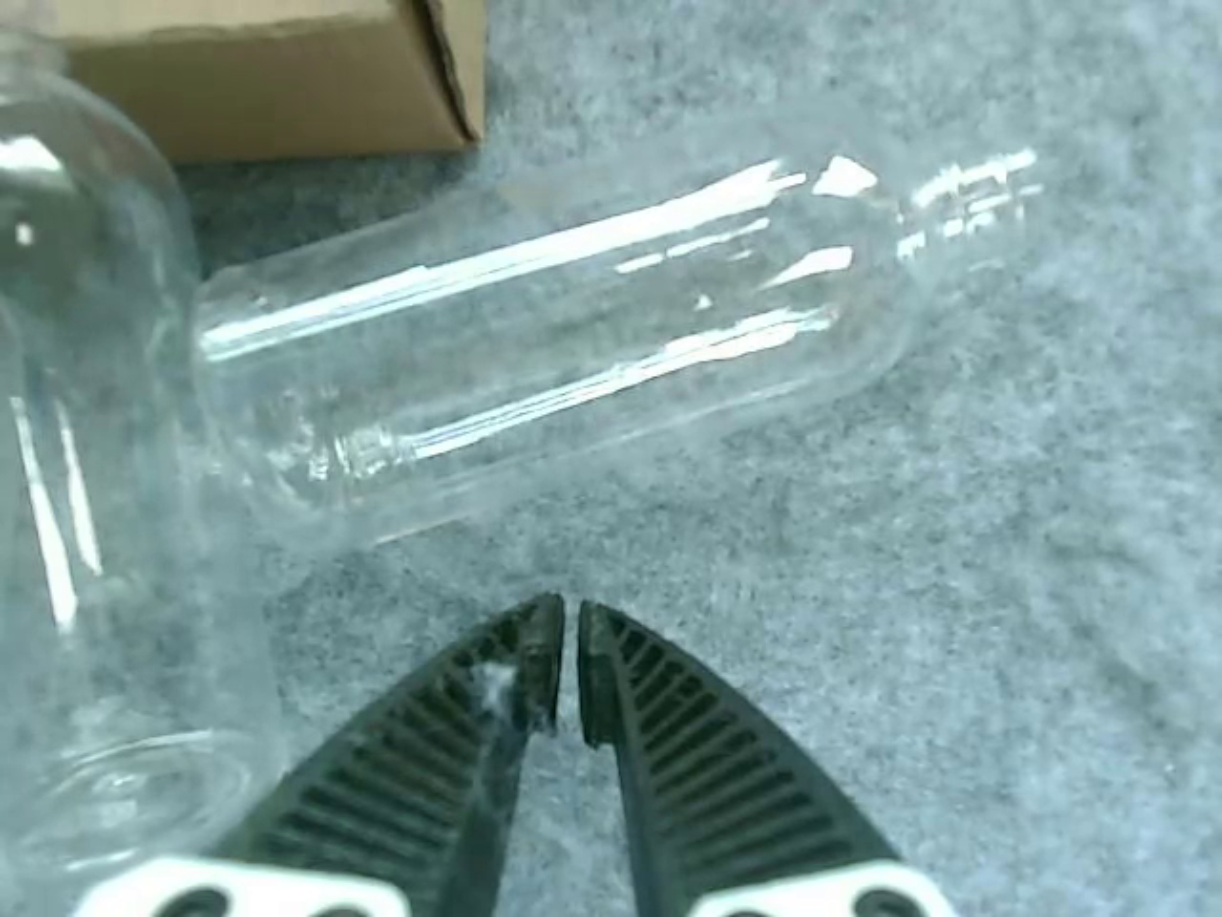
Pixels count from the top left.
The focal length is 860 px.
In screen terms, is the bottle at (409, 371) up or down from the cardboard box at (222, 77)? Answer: down
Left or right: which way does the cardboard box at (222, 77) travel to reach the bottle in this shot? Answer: right
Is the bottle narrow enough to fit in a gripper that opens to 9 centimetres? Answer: yes
